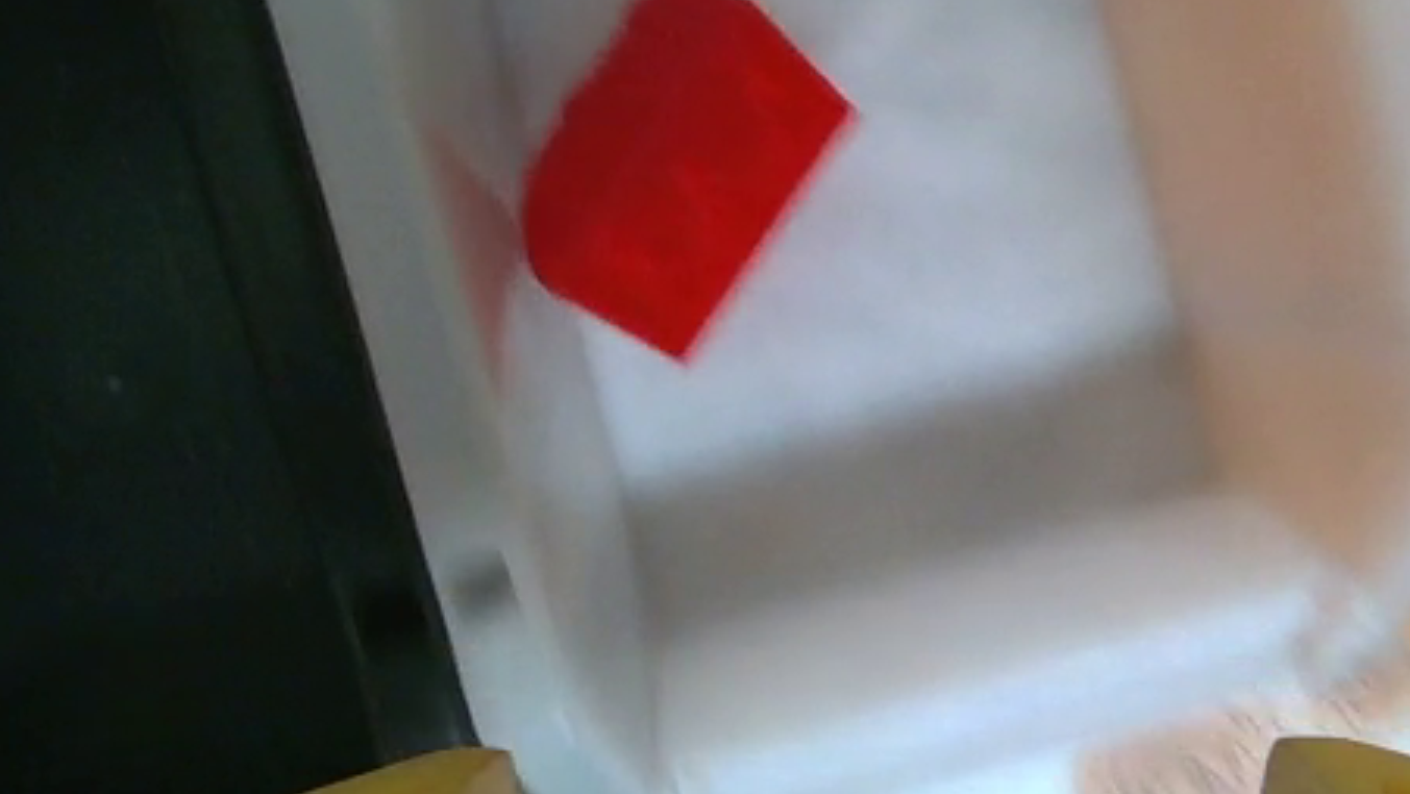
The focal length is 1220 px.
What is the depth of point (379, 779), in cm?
8.4
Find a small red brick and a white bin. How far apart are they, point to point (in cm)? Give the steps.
Small red brick: pixel (683, 148), depth ≈ 16.8 cm
White bin: pixel (1105, 404), depth ≈ 20.8 cm
Offset across the image ≈ 7.6 cm
Depth offset = 20.8 - 16.8 = 4.0 cm
Distance = √(offset across the image² + depth offset²) = √(7.6² + 4.0²) = 8.6 cm
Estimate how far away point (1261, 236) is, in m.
0.17
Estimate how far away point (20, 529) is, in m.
0.19
